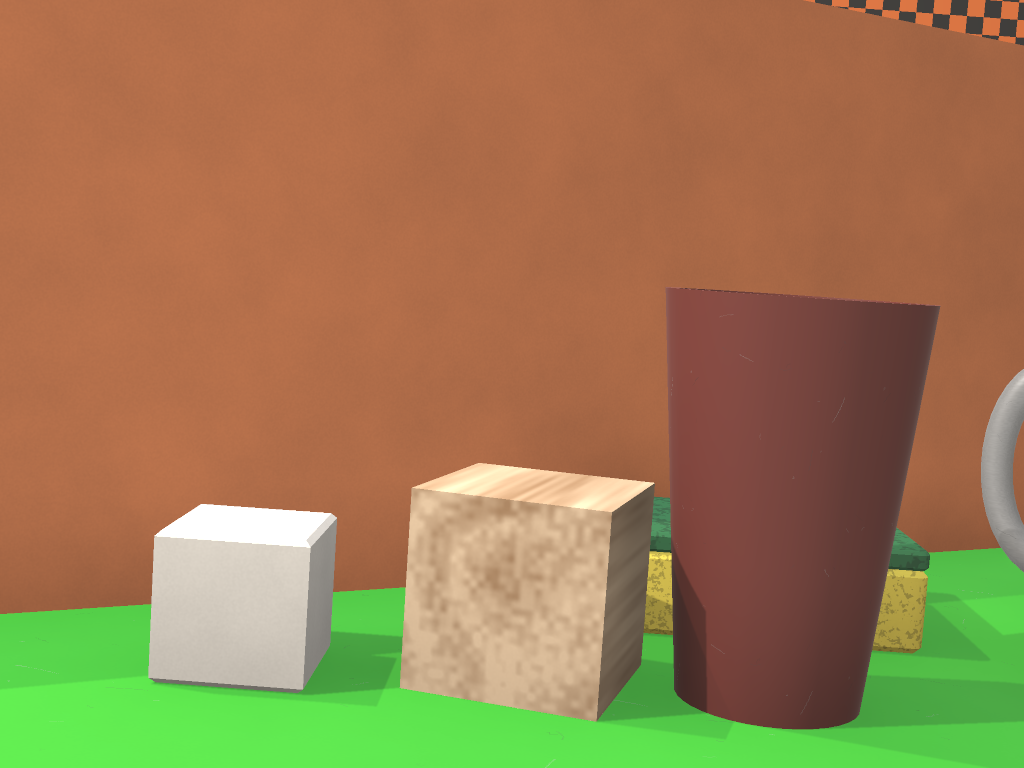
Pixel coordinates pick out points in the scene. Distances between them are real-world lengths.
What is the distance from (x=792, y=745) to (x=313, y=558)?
0.417 feet

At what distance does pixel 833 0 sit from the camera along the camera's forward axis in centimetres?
289.0

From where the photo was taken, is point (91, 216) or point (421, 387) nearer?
point (91, 216)

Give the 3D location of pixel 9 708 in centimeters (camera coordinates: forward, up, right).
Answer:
(30.9, -7.6, -11.8)

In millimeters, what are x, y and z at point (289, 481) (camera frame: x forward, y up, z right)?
(423, -31, -72)

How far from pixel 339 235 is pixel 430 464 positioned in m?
0.084

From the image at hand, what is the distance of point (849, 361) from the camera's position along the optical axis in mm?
313

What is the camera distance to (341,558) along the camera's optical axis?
1.428 feet

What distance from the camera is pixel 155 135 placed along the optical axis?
391 millimetres

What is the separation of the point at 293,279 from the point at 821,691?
20.3cm

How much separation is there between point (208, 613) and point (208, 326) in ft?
0.353

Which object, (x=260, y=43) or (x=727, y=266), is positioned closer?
(x=260, y=43)

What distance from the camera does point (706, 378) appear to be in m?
0.326

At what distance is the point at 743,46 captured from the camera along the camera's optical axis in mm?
492

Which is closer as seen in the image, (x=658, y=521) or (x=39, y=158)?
(x=39, y=158)

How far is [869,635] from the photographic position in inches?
13.27

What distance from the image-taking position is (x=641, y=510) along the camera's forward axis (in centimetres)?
35.7
